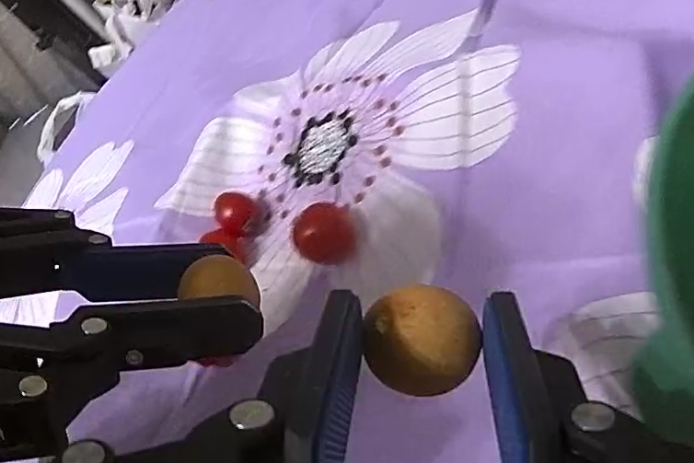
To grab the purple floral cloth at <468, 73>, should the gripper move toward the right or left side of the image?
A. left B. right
B.
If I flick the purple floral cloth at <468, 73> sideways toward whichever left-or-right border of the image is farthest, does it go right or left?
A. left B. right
A.
